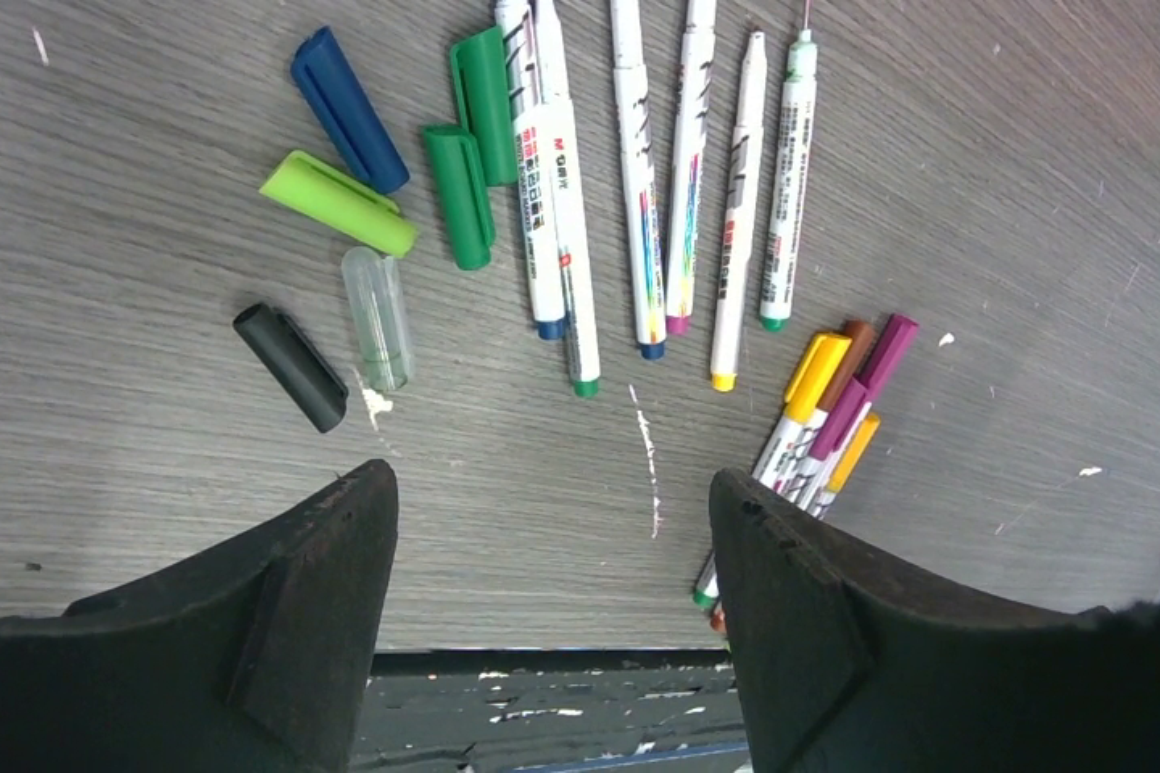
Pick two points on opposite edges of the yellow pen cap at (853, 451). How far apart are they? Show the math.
True size ≈ 4.1 cm
Edges: (831, 490), (875, 415)
Size in pixels = √((875 - 831)² + (490 - 415)²) = 87 px
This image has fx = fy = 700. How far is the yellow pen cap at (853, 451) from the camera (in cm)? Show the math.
Depth = focal length × true size / size in pixels = 700 × 4.1 / 87 = 33.0 cm
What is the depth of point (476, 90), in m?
0.190
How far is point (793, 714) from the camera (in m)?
0.093
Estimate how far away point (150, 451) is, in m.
0.200
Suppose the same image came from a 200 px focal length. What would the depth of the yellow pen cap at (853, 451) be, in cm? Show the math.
Depth = focal length × true size / size in pixels = 200 × 4.1 / 87 = 9.4 cm
